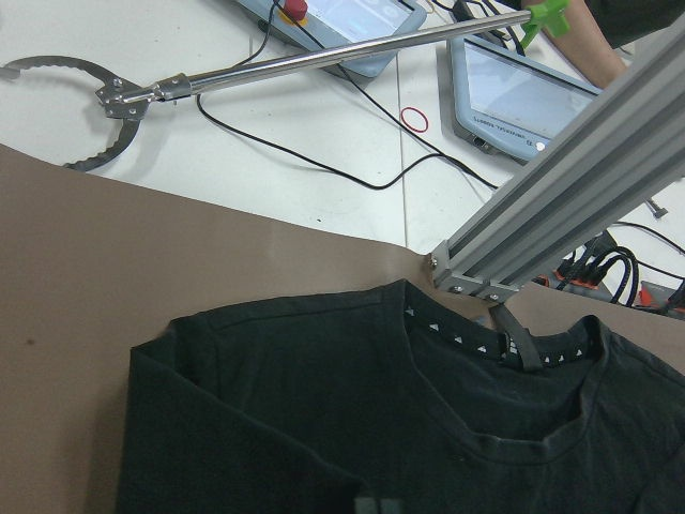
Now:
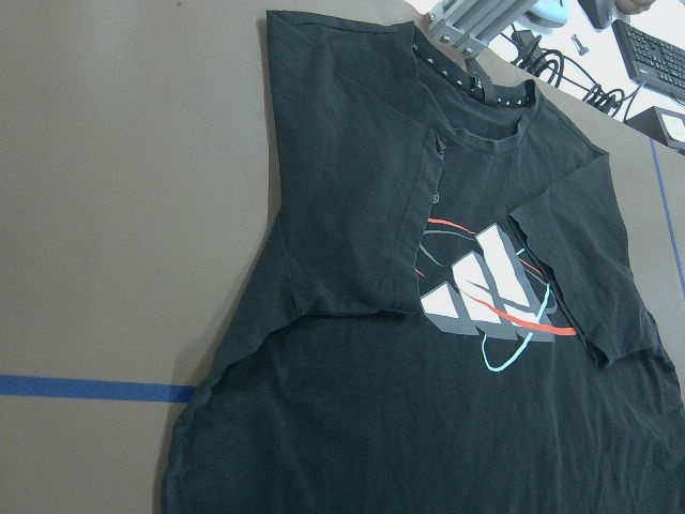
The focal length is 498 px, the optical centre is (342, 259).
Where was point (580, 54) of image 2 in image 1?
[657, 217]
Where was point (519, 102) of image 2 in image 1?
[579, 352]
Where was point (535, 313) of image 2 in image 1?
out of view
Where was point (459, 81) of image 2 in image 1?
[482, 348]
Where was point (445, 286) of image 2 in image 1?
out of view
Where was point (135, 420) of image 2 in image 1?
out of view
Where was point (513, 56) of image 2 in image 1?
hidden
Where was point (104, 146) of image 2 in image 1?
out of view
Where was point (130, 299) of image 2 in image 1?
out of view
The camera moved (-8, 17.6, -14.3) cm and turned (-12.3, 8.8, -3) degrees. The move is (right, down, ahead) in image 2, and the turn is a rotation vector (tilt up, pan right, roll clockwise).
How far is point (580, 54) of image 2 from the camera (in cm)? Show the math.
Same point in image 1: (657, 217)
Lens distortion: small
Corrected for the turn = (657, 217) rotated by (12.3, -8.8, 3) degrees = (572, 128)
Parallax in y = 128 - 54 = 74 px
Pixels from centre = 128 - 259 = -131 px
Depth = (focal length * move down - pixels from centre * move ahead) / parallax = (498 * 17.6 - (-131) * (-14.3)) / 74 = (8764.8 - 1873.3) / 74 = 6891.5 / 74 = 93.1 cm
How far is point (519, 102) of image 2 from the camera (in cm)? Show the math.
Same point in image 1: (579, 352)
Lens distortion: small
Corrected for the turn = (579, 352) rotated by (12.3, -8.8, 3) degrees = (485, 251)
Parallax in y = 251 - 102 = 149 px
Pixels from centre = 251 - 259 = -8 px
Depth = (focal length * move down - pixels from centre * move ahead) / parallax = (498 * 17.6 - (-8) * (-14.3)) / 149 = (8764.8 - 114.4) / 149 = 8650.4 / 149 = 58.1 cm
